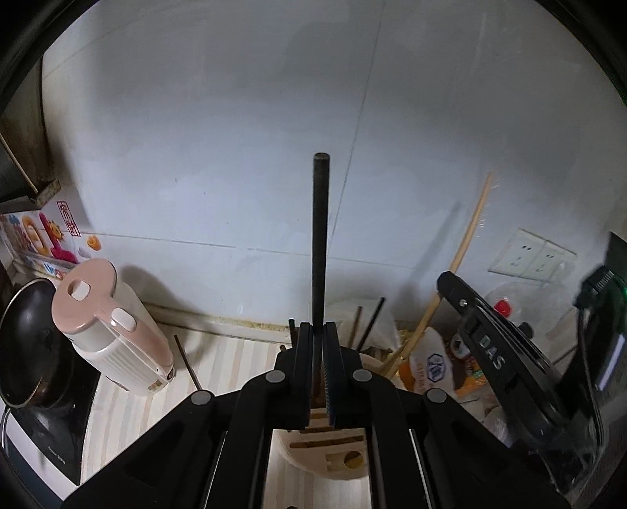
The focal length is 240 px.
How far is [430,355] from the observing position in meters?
0.292

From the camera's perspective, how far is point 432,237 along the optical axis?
0.270 metres

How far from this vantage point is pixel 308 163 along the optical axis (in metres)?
0.210

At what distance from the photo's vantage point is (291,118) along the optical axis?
0.584 ft

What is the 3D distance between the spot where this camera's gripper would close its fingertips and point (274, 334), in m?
0.314

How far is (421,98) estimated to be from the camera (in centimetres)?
15.5

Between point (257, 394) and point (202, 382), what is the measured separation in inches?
15.07

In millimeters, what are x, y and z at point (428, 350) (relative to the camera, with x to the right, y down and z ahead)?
(159, 119, 296)

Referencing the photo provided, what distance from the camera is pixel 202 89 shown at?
150 mm

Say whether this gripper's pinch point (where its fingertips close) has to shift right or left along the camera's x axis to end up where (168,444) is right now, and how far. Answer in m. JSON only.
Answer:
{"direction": "left", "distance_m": 0.040}

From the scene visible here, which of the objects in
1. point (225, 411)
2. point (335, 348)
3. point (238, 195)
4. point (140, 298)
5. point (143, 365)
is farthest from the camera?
point (140, 298)

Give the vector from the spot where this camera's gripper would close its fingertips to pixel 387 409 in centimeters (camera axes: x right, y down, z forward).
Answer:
(2.0, 0.6, -7.4)

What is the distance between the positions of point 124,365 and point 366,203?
383 mm

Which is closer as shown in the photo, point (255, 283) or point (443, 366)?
point (443, 366)

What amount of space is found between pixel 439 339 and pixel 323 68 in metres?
0.333

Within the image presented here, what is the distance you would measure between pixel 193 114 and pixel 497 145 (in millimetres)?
302

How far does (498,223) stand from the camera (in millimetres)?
243

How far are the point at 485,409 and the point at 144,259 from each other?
0.718m

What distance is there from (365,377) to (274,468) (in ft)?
1.163

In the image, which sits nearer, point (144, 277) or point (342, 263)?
point (342, 263)

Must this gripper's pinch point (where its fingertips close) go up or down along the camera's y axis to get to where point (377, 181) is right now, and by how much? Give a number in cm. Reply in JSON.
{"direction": "up", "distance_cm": 11.8}

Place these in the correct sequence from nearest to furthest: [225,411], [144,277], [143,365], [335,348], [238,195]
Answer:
[225,411], [335,348], [238,195], [143,365], [144,277]

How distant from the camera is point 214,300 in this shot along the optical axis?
0.371m

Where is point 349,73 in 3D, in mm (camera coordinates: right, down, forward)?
(27, -155, 147)

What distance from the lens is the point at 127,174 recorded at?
20.2cm

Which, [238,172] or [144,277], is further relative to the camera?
[144,277]

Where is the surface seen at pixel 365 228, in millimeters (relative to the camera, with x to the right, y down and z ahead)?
(56, -42, 264)
